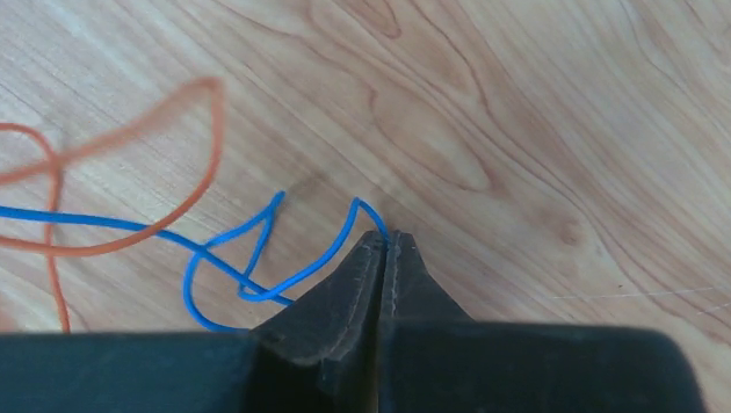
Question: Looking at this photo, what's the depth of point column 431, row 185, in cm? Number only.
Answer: 14.7

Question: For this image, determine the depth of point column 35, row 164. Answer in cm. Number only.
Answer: 14.2

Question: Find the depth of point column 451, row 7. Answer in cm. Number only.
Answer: 13.0

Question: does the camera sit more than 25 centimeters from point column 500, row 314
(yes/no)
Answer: no

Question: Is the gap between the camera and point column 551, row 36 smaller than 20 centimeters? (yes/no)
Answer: yes

